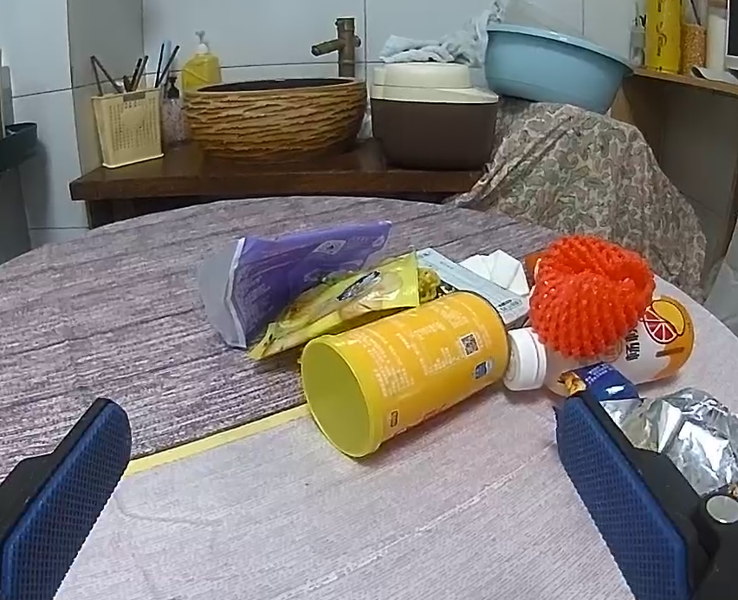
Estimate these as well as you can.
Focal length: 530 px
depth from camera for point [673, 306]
32.7 cm.
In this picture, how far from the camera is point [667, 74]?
100.6 cm.
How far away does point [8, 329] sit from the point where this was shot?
39.0 cm.
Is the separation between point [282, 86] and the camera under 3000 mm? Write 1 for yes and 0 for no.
1
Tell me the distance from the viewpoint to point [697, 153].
114.5 cm.
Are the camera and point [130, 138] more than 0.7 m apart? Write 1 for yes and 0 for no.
1
